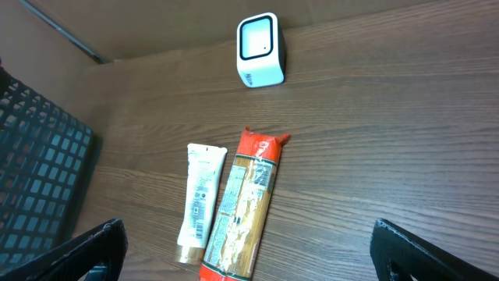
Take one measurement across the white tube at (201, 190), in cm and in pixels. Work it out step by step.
Actual size ≈ 20.2 cm
Edge pixels: (192, 263), (207, 145)
Size in the image = √((207 − 192)² + (263 − 145)²) = 119 px
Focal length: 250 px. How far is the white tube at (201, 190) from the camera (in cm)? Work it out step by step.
Distance = focal length × actual size ÷ size in the image = 250 × 20.2 ÷ 119 = 42.4 cm
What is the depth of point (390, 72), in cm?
43.2
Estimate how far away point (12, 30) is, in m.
0.82
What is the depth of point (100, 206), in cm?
59.8
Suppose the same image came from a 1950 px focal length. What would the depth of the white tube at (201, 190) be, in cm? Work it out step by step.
Distance = focal length × actual size ÷ size in the image = 1950 × 20.2 ÷ 119 = 331.0 cm
